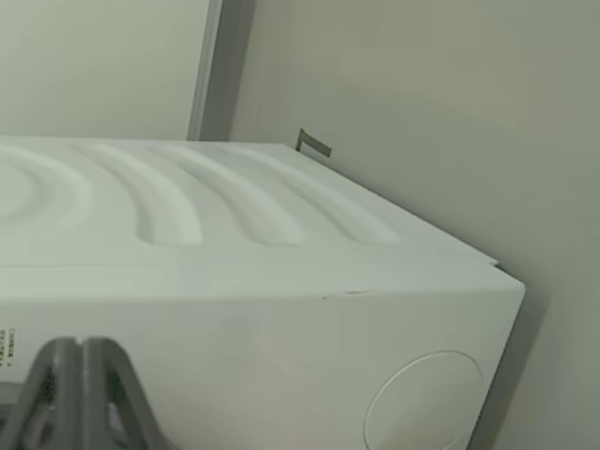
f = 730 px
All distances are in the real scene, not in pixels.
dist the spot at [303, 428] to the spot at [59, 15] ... 70 cm
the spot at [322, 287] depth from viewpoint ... 53 cm
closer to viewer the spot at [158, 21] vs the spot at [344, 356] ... the spot at [344, 356]
